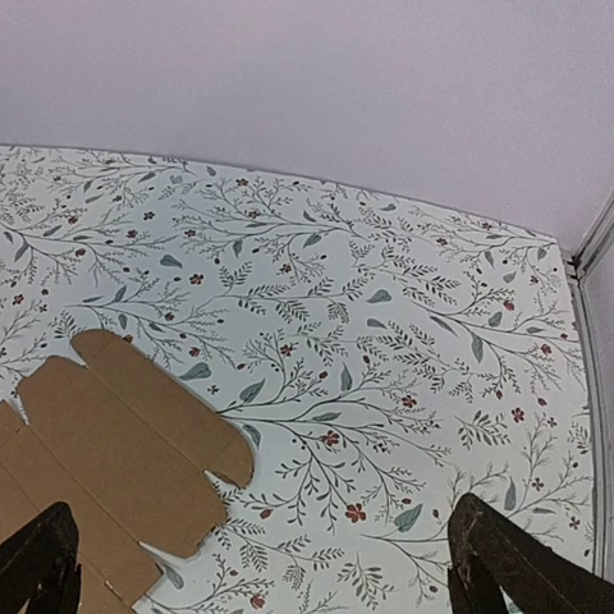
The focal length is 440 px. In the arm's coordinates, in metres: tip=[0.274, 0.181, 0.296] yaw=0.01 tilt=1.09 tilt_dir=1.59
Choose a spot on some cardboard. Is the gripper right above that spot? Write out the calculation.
Cardboard: at (118, 441)
Spot straight below the gripper: (271, 575)
Gap right in the image ~ -0.144 m
Gap up in the image ~ 0.123 m
Image right, in the arm's axes = (cos(yaw), sin(yaw)) = (cos(0.01), sin(0.01)) = (1.000, 0.010)
Image up, in the arm's axes = (-sin(yaw), cos(yaw)) = (-0.010, 1.000)
Move = gap right * image right + gap up * image up = -0.144 * (1.000, 0.010) + 0.123 * (-0.010, 1.000) = (-0.145, 0.122) m
Goal = tip + move = (0.274, 0.181) + (-0.145, 0.122) = (0.129, 0.303) m
Length of the move = sqrt((-0.145)**2 + 0.122**2) = 0.189 m
Lined up (within 0.02 m)? 0.189 >= 0.02, so no
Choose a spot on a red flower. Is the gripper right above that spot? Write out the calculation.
Red flower: at (356, 512)
Spot straight below the gripper: (271, 575)
Gap right in the image ~ 0.077 m
Gap up in the image ~ 0.053 m
Image right, in the arm's axes = (cos(yaw), sin(yaw)) = (cos(0.01), sin(0.01)) = (1.000, 0.010)
Image up, in the arm's axes = (-sin(yaw), cos(yaw)) = (-0.010, 1.000)
Move = gap right * image right + gap up * image up = 0.077 * (1.000, 0.010) + 0.053 * (-0.010, 1.000) = (0.076, 0.054) m
Goal = tip + move = (0.274, 0.181) + (0.076, 0.054) = (0.350, 0.235) m
Length of the move = sqrt(0.076**2 + 0.054**2) = 0.093 m
Lined up (within 0.02 m)? 0.093 >= 0.02, so no
